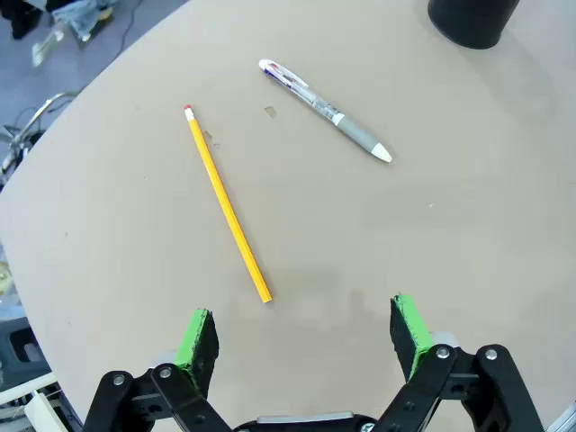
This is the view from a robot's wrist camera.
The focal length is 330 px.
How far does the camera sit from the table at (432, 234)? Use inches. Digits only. 9.3
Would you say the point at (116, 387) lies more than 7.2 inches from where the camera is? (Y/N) N.
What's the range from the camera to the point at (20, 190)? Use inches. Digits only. 12.5
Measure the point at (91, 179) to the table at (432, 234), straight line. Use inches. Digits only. 12.8
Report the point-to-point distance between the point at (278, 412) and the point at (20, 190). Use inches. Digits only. 15.6
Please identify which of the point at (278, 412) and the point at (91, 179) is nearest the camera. point at (278, 412)
